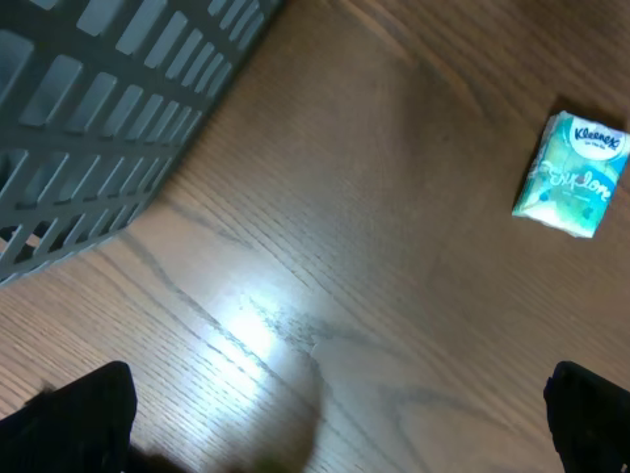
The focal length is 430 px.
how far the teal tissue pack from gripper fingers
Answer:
approximately 26.5cm
